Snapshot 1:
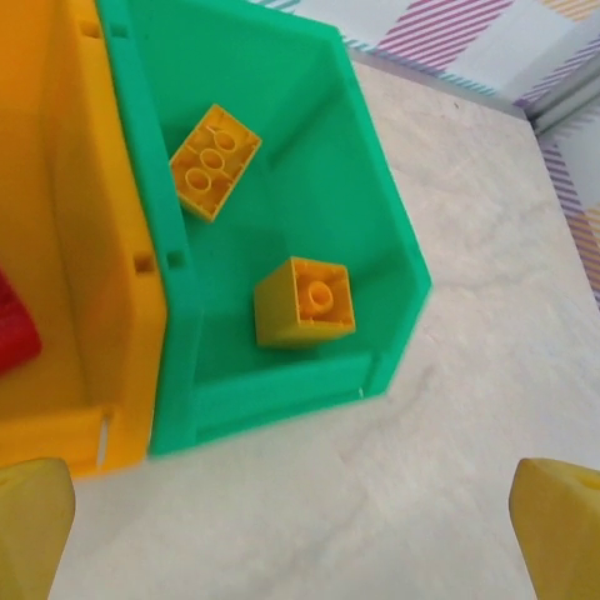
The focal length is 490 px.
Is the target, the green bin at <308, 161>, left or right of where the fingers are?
Right.
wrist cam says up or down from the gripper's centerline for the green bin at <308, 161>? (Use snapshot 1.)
Up.
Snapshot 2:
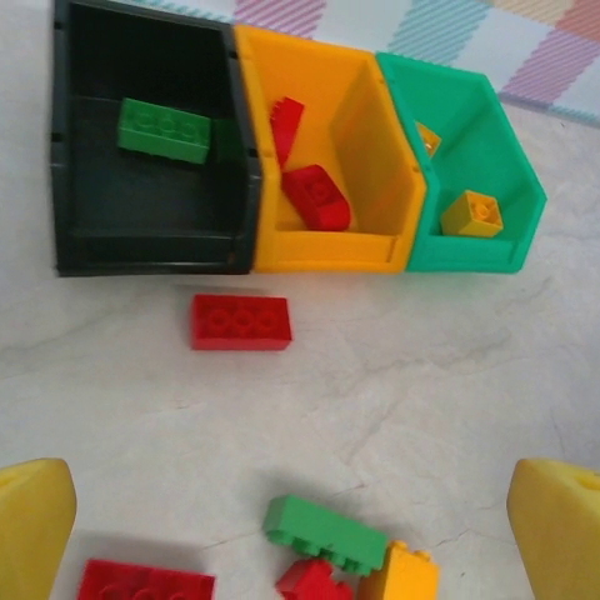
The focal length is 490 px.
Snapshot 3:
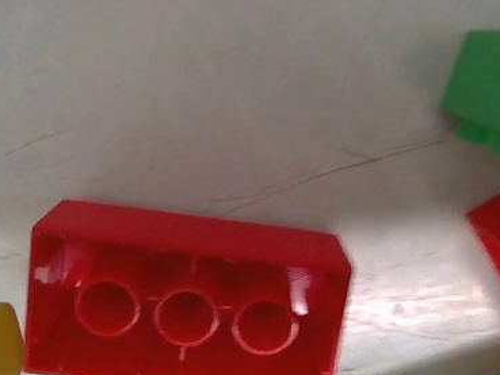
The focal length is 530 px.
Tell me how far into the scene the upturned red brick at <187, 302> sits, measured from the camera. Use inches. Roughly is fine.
4 inches.
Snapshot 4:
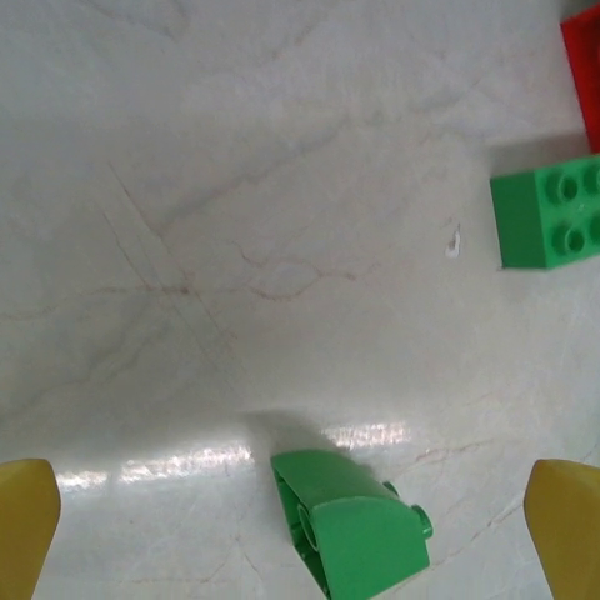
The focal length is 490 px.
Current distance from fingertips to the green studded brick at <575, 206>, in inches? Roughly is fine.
5 inches.
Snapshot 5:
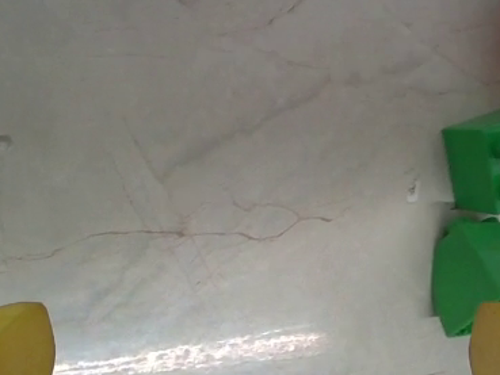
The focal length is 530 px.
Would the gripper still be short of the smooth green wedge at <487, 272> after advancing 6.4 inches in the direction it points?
No.
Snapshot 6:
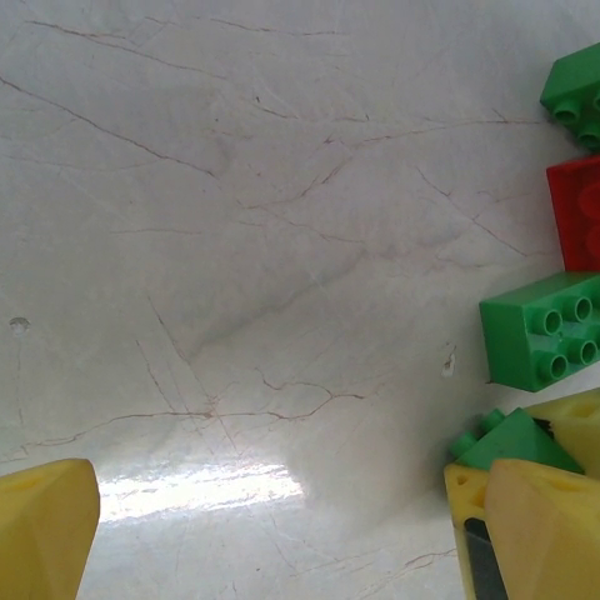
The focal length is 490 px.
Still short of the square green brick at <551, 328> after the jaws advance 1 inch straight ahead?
Yes.
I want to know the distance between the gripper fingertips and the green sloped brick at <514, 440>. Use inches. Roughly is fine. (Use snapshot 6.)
4 inches.
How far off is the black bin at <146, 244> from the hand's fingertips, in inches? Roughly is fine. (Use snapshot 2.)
9 inches.
